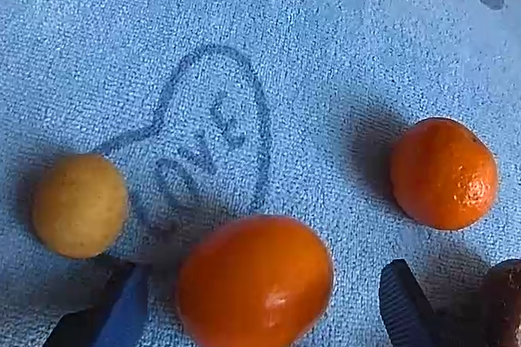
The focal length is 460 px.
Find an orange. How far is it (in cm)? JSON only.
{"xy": [253, 286], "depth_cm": 10.0}
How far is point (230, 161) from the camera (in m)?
0.14
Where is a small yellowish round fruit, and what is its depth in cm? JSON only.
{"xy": [81, 201], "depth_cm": 10.4}
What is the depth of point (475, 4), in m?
0.24
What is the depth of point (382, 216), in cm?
15.5
